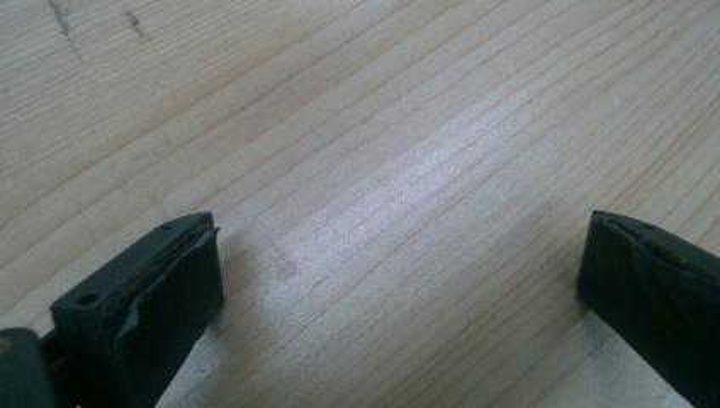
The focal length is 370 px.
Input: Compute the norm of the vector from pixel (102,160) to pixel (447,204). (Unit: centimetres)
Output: 10.4 centimetres.
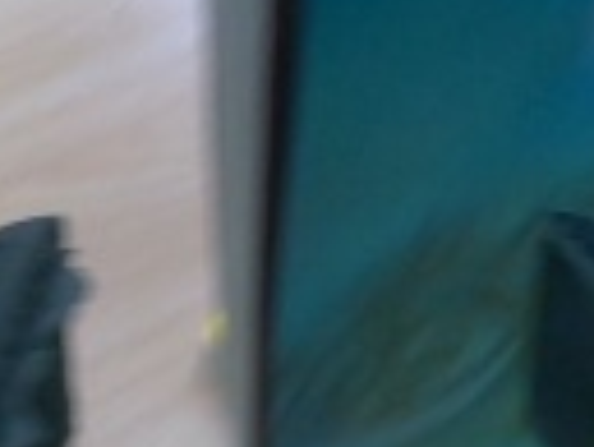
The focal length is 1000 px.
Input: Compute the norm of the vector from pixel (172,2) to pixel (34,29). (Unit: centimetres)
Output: 4.8 centimetres.
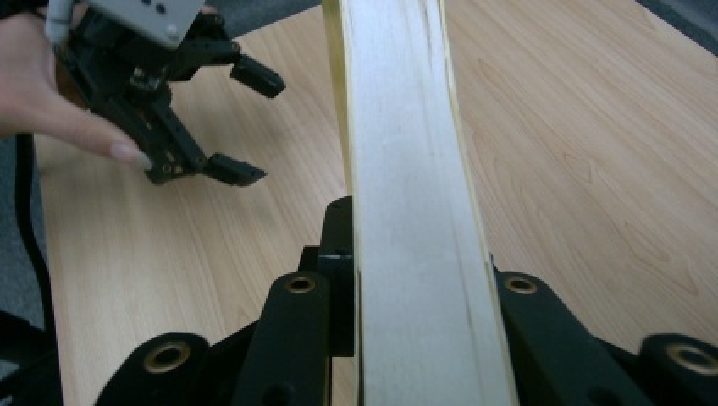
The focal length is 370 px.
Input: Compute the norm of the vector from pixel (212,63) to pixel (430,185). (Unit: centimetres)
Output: 25.1 centimetres.
